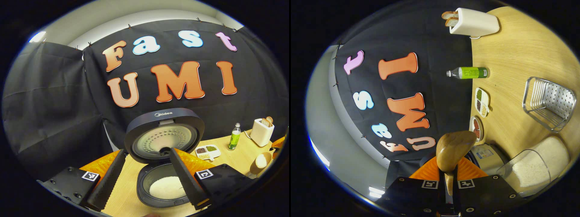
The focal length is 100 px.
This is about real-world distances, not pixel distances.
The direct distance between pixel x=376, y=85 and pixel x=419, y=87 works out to 35.9 cm.
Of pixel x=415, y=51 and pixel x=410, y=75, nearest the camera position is pixel x=415, y=51.
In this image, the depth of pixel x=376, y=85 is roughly 63.7 cm.
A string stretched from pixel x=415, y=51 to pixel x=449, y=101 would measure 49.4 cm.
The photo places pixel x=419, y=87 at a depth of 67.0 cm.
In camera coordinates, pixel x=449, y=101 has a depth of 74.5 cm.
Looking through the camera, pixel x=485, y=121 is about 55.2 cm away.
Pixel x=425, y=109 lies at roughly 77.3 cm from the camera.
